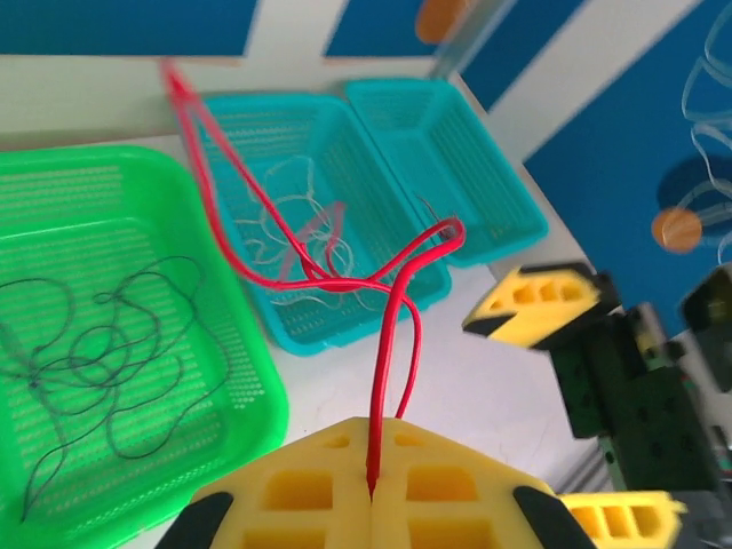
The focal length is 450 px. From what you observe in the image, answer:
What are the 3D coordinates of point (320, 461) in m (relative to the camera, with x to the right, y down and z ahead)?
(-0.007, 0.030, 0.072)

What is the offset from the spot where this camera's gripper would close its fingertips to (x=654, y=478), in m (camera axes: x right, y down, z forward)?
(0.128, 0.057, 0.107)

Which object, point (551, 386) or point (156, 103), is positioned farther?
point (551, 386)

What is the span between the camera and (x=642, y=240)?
66.4 centimetres

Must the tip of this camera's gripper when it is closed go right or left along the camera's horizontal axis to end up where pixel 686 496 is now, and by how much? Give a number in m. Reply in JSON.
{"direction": "right", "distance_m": 0.124}

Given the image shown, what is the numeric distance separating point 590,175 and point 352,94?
0.393 metres

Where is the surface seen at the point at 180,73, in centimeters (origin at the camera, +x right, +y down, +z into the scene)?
(-23.6, -25.4, 56.6)

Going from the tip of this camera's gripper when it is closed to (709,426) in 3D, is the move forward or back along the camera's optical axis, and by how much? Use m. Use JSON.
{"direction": "forward", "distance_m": 0.099}

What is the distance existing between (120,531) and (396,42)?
726 millimetres

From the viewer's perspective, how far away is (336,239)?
0.674 meters

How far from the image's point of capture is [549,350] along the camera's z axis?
10.39 inches

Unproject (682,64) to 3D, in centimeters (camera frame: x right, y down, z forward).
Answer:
(40.9, -27.1, 57.6)

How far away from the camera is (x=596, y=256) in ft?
2.371

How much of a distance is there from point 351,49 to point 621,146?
0.428 m

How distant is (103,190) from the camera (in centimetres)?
50.5

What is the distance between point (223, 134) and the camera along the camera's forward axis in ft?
1.990

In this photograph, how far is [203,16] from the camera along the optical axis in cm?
51.3

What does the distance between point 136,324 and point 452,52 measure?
26.78 inches

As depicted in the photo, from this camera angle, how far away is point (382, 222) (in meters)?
0.658

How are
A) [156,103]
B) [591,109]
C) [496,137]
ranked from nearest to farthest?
[156,103] < [591,109] < [496,137]

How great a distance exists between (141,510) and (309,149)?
1.756 ft

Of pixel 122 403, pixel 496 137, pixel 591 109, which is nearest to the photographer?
pixel 122 403

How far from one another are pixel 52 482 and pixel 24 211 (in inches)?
10.85

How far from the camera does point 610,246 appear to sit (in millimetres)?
702

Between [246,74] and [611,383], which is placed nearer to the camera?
[611,383]

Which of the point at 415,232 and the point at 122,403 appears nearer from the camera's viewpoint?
the point at 122,403

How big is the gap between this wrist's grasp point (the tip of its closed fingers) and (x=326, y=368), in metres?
0.497
